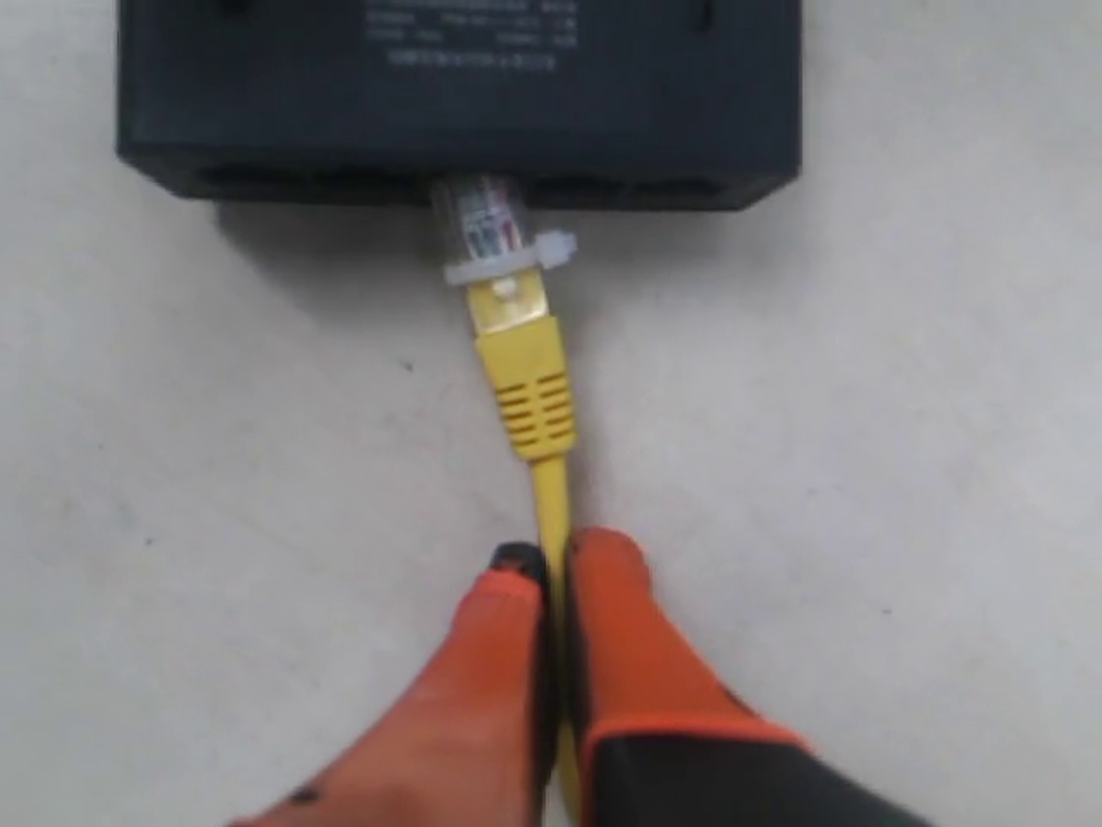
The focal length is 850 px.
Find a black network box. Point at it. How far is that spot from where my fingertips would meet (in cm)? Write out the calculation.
Where the fingertips would meet: pixel (559, 616), depth ≈ 12.0 cm
Black network box: pixel (457, 88), depth ≈ 9.9 cm
Forward = object depth - fingertip depth = 9.9 - 12.0 = -2.1 cm
Right of the fingertips ≈ -1.2 cm
Down from the fingertips ≈ -6.7 cm
Distance = √(forward² + right² + down²) = √((-2.1)² + (-1.2)² + (-6.7)²) = 7.1 cm
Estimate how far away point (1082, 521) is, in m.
0.151
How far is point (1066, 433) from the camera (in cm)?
15.0
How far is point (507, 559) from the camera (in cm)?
10.9
